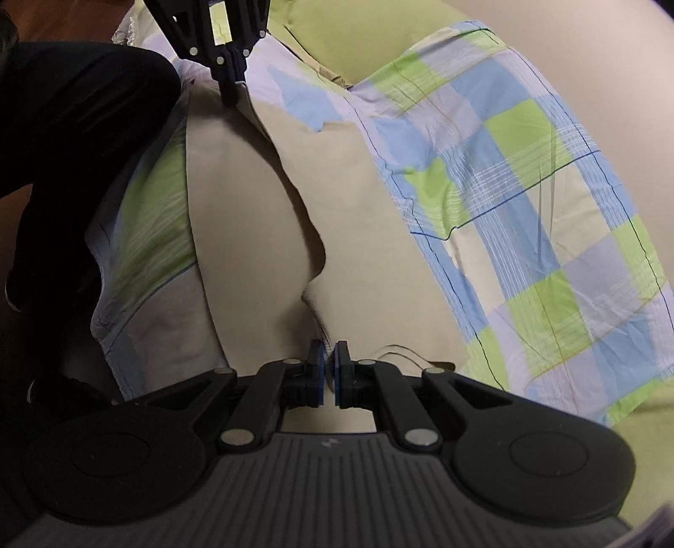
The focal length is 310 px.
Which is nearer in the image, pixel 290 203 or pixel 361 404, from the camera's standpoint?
pixel 361 404

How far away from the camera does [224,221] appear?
0.224 m

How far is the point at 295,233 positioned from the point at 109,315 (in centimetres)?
23.3

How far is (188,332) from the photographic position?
207mm

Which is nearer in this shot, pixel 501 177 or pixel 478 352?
pixel 478 352

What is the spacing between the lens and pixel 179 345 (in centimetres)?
20.9

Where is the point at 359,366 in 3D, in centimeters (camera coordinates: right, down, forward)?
(1.0, 3.1, 10.2)

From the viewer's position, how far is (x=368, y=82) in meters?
0.708

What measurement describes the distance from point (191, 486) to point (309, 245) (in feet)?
0.704

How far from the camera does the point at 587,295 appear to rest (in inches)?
18.27

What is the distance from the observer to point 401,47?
2.299ft

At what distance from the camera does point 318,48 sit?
87.2cm

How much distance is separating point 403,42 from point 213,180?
2.602 feet

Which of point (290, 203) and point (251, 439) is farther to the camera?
point (290, 203)

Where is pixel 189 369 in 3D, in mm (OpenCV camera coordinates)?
(-100, 70, 202)

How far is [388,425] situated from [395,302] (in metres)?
0.226

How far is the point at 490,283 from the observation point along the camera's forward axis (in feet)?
1.778
